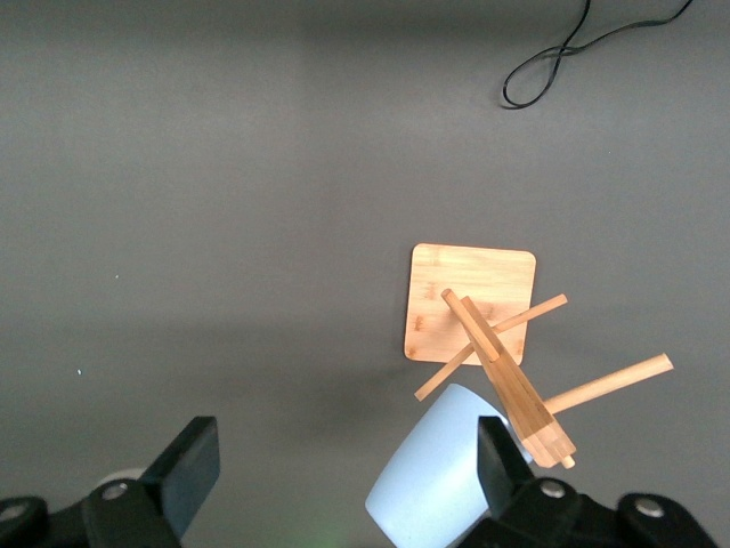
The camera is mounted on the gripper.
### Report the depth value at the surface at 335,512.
67.2 cm

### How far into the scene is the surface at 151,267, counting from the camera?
61.4 cm

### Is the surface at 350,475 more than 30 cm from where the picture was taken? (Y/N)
Y

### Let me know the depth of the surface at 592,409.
62.3 cm

